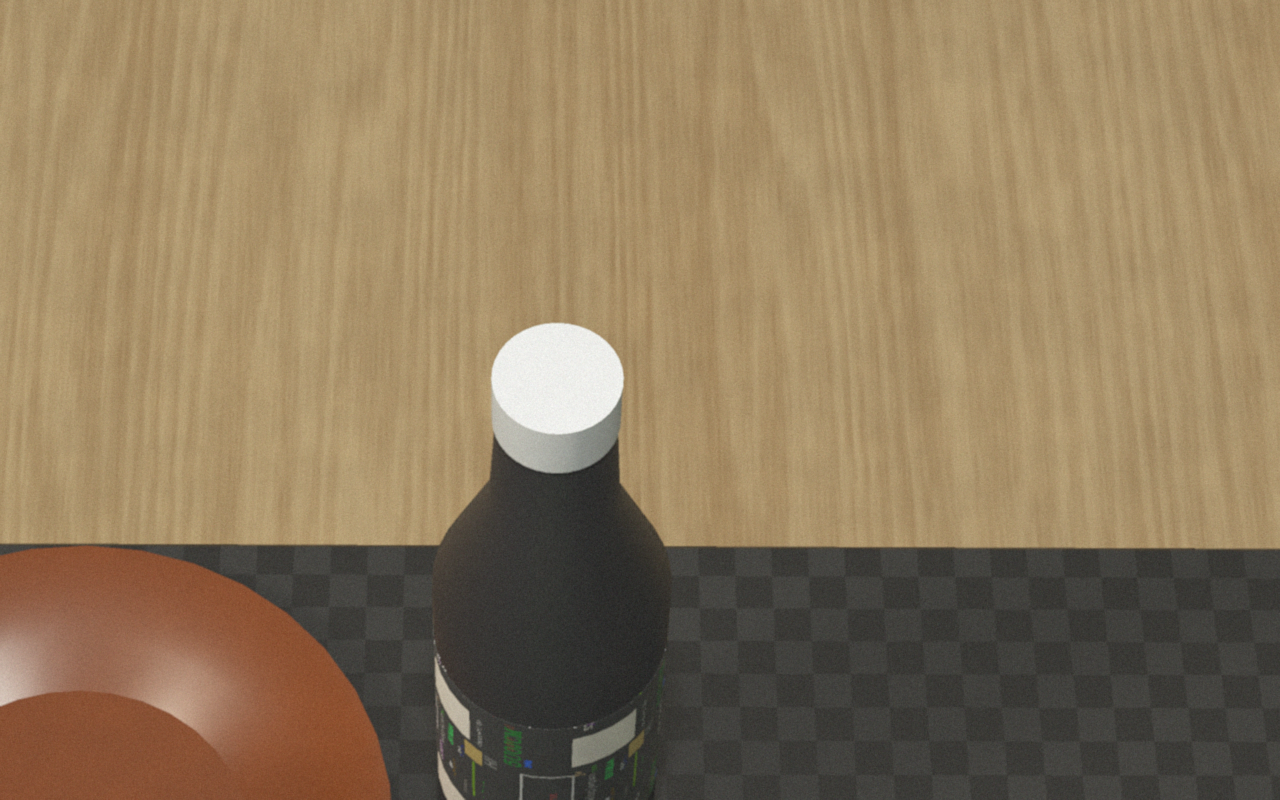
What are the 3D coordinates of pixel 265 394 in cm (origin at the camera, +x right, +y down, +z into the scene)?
(-22.5, -0.3, 212.1)

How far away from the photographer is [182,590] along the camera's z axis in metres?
1.016

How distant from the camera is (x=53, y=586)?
1017 mm

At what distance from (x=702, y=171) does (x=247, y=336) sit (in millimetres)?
307

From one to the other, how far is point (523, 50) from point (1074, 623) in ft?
4.194

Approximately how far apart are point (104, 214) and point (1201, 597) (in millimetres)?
1258

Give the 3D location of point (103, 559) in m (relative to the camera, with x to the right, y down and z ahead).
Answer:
(-0.155, 0.046, 1.019)

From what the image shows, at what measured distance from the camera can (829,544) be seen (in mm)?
2078

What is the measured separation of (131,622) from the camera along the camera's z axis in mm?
1015

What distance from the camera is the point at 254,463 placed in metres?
2.095

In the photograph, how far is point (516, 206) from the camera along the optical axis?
2202mm

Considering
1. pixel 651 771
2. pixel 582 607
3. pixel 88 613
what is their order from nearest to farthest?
1. pixel 582 607
2. pixel 651 771
3. pixel 88 613

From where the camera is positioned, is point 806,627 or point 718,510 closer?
point 806,627

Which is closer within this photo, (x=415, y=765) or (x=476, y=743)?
(x=476, y=743)

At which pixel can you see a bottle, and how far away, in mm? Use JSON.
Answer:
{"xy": [551, 594], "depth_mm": 849}

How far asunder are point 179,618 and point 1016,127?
1310mm

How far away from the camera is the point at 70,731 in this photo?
3.297 feet

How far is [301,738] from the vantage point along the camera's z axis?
0.997 metres
